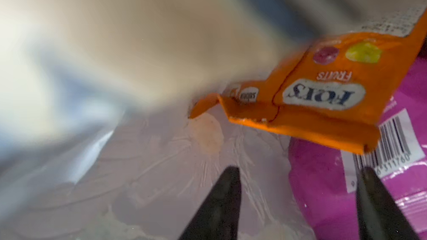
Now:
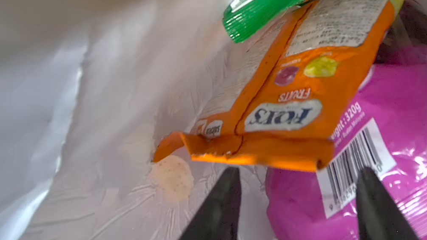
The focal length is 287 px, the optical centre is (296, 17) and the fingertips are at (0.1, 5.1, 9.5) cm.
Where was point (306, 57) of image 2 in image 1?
[347, 40]
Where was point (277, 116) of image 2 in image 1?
[317, 93]
